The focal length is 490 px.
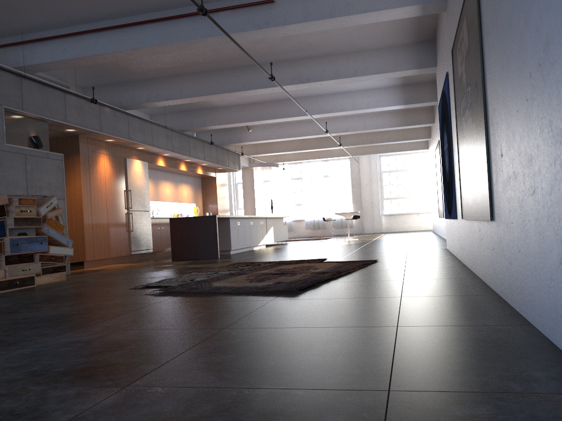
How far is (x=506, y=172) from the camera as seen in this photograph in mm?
3231

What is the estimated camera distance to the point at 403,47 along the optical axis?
9338 millimetres

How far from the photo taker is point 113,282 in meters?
6.72

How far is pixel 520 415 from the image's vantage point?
1532mm

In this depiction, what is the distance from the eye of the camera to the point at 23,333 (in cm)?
338

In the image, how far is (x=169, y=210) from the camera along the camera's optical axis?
49.1ft

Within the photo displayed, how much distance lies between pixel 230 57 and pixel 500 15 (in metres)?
7.11

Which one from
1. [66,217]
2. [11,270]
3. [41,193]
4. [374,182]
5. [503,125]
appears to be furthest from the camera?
[374,182]

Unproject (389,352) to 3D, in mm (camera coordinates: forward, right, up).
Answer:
(2352, 425, -635)

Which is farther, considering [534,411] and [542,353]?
[542,353]

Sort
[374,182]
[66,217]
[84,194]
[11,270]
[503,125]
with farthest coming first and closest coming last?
[374,182], [84,194], [66,217], [11,270], [503,125]

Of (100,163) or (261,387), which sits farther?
(100,163)

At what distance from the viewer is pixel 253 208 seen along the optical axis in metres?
22.0

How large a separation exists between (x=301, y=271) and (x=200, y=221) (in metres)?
5.08

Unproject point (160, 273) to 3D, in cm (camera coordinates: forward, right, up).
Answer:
(760, -221, -83)

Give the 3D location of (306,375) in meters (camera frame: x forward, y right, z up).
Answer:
(2.06, 0.02, -0.66)

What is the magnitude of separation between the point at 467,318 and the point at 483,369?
1.03 meters

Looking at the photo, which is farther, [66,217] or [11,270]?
[66,217]

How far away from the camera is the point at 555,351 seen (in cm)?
221

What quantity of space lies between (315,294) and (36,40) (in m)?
6.45

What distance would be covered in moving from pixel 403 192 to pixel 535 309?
841 inches

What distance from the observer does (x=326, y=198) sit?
2429 centimetres

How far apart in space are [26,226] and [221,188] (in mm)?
10490
